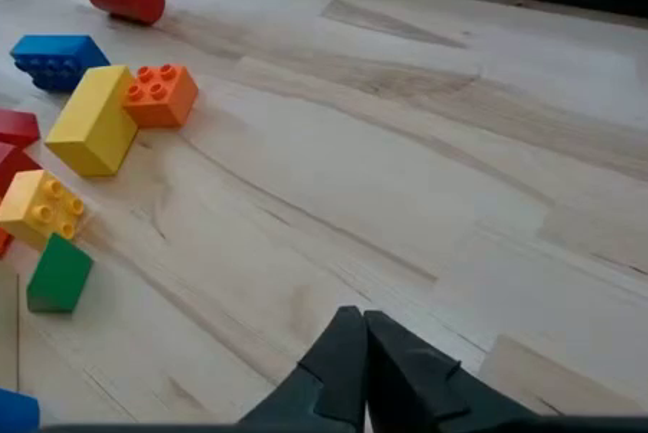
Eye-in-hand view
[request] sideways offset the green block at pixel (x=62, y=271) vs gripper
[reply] Approximately 13.8 cm left.
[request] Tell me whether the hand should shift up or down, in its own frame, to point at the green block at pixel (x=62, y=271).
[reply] The gripper should go down.
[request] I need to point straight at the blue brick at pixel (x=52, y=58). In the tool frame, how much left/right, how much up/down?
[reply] It's 18.8 cm left and 6.6 cm up in the gripper's frame.
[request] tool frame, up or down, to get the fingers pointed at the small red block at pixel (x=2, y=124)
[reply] Go up.
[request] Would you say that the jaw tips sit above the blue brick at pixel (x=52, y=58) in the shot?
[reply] No.
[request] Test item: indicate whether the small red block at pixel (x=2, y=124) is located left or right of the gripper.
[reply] Easy: left.
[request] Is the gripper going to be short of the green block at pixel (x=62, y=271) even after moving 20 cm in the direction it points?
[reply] No
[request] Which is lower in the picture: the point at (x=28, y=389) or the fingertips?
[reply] In the picture, the point at (x=28, y=389) appears lower than the fingertips.
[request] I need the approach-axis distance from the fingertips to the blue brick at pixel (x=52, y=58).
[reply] 23.3 cm.
